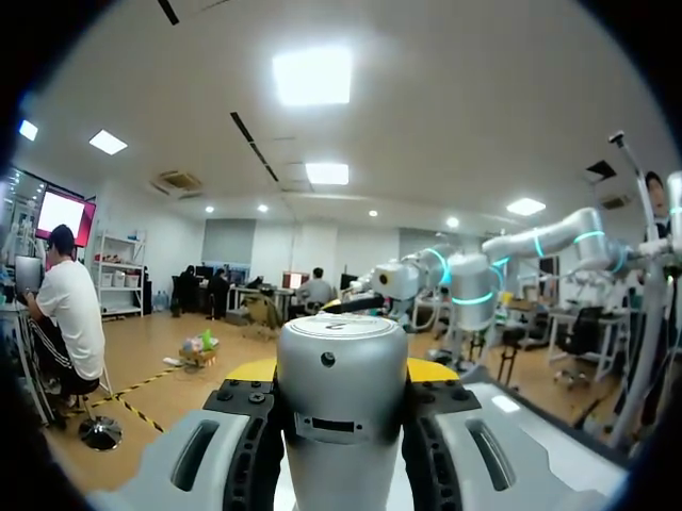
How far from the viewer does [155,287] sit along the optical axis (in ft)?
11.53

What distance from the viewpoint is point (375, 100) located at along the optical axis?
5.335 feet

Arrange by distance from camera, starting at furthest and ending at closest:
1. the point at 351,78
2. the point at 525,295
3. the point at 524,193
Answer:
the point at 525,295 > the point at 524,193 > the point at 351,78

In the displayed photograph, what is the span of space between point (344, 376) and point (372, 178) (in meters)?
3.46

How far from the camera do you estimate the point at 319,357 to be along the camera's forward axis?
2.76 inches

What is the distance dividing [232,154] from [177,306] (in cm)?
346.9

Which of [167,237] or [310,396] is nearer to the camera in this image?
[310,396]

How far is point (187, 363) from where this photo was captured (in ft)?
6.10

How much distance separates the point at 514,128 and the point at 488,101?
48.8 centimetres

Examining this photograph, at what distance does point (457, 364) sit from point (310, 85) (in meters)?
2.80

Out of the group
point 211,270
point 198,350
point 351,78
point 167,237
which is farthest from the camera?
point 211,270

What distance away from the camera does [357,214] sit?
15.327 feet

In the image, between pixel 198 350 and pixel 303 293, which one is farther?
pixel 303 293

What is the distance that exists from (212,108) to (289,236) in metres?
3.46

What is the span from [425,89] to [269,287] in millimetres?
4478

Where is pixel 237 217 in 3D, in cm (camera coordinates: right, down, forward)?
(-259.0, -108.6, 482.9)

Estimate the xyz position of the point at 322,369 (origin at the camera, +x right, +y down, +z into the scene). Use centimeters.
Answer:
(-0.8, 3.5, 6.9)

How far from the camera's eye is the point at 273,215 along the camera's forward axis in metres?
4.83

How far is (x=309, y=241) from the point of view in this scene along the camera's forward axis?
4.84 meters

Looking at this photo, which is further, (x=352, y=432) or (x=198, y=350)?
(x=198, y=350)

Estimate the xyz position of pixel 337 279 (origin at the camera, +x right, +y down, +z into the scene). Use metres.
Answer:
(-0.195, 0.335, 4.734)

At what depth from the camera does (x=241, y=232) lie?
4.81m

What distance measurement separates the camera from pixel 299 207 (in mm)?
4442
